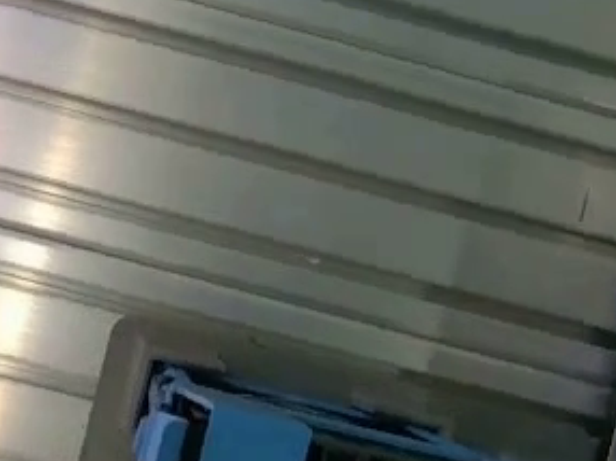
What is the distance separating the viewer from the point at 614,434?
39.7 centimetres

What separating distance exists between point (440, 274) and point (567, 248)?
60mm

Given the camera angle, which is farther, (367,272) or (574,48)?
(574,48)

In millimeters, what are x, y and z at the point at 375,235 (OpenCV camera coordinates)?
(29, 3, 393)

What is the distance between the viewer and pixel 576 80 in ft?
1.371

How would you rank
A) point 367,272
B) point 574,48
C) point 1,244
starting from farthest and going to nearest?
point 574,48 → point 367,272 → point 1,244

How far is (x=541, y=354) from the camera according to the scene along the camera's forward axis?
403 mm

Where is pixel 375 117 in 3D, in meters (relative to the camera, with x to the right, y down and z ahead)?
(0.029, -0.051, 0.398)

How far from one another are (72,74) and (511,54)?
0.200 metres

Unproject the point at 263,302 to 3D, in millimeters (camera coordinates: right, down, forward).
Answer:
(-20, 32, 381)

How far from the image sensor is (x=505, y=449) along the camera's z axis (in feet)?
1.284

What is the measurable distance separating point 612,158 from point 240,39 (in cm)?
17.9

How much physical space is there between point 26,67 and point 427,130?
0.598 ft

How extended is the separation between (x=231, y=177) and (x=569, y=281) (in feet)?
0.524

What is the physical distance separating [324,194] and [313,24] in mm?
78

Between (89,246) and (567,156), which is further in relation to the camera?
(567,156)

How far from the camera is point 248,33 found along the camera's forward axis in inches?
15.39

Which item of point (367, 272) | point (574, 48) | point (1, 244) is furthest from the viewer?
point (574, 48)

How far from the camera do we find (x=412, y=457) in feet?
0.775

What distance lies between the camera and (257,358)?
374 millimetres

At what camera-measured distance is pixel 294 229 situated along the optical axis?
0.386 metres

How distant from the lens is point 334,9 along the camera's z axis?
0.400 meters

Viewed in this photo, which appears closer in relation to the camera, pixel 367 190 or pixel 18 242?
pixel 18 242
